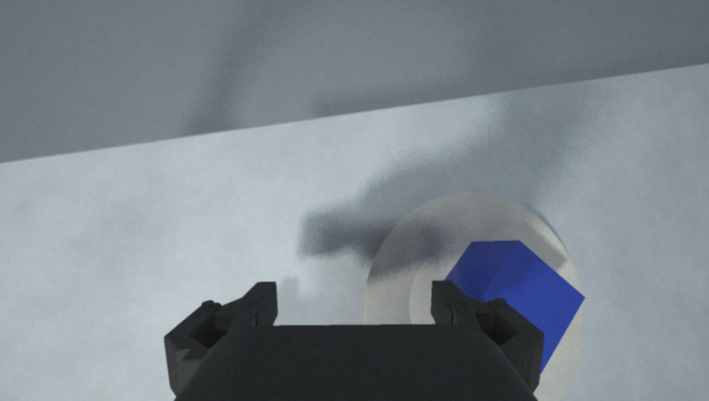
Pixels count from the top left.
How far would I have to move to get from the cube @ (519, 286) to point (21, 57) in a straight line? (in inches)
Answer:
Around 61.5 inches, point to point.
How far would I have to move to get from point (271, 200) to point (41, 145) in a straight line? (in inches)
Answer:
Around 48.8 inches, point to point.
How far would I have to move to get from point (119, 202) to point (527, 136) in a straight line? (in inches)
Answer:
Around 11.9 inches, point to point.
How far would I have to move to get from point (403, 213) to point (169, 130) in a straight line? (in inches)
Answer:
Around 42.9 inches, point to point.
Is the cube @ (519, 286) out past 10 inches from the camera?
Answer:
Nope
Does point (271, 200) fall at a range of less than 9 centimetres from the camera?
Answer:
Nope
